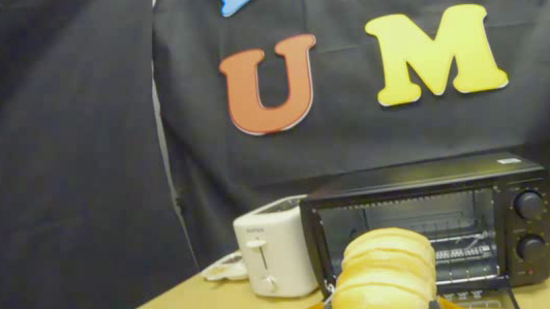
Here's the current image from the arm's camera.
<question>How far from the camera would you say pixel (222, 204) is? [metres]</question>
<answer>1.031 metres.</answer>
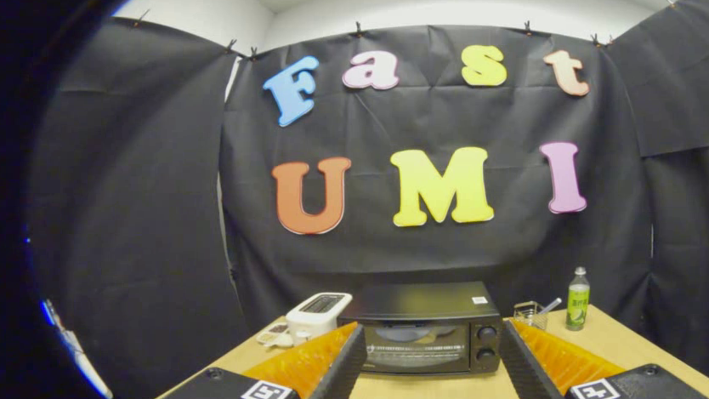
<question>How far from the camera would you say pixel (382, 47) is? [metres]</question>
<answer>1.099 metres.</answer>
